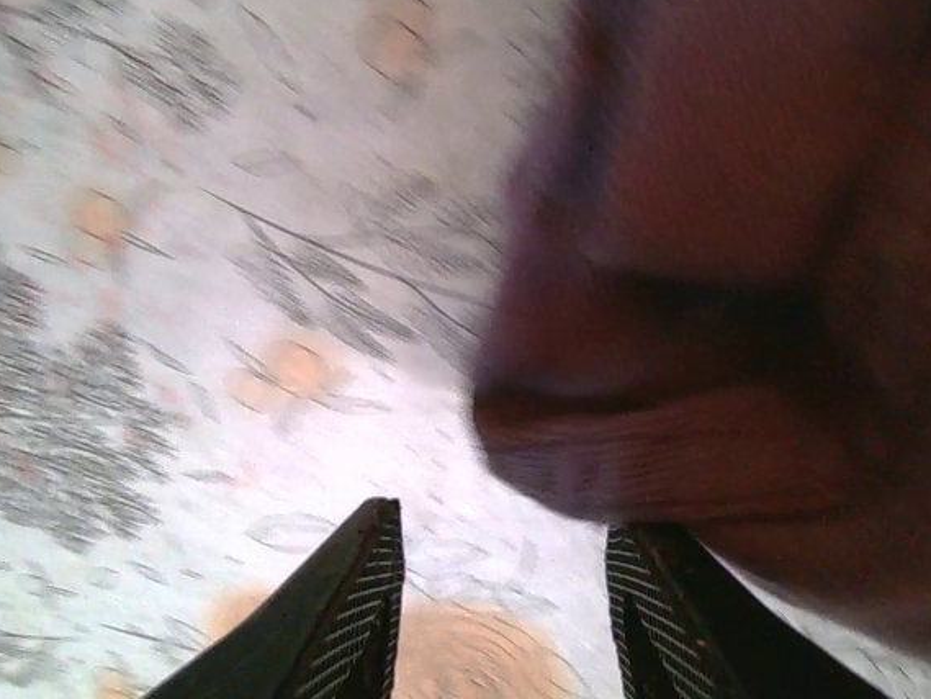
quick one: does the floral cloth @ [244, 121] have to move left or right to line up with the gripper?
right
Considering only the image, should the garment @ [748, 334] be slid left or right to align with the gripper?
left
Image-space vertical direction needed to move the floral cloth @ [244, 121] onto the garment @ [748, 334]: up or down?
down
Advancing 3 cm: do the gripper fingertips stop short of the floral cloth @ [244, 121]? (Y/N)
Y
